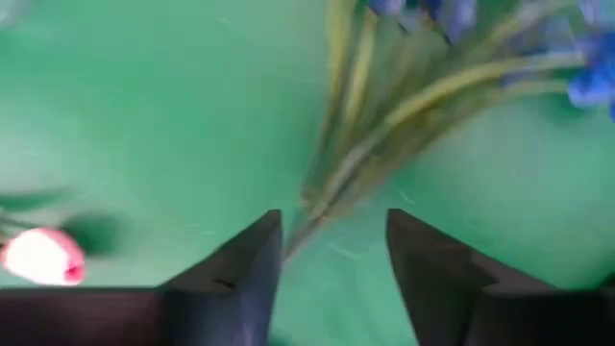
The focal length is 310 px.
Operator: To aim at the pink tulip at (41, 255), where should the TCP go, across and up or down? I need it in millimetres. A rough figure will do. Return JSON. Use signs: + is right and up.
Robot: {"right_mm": -174, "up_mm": -60}
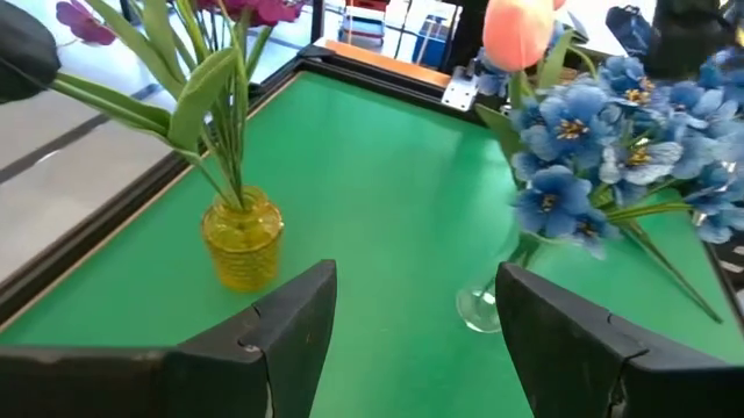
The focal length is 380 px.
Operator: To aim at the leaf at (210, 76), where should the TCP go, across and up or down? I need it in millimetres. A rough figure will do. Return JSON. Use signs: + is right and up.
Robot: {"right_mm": -88, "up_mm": 56}
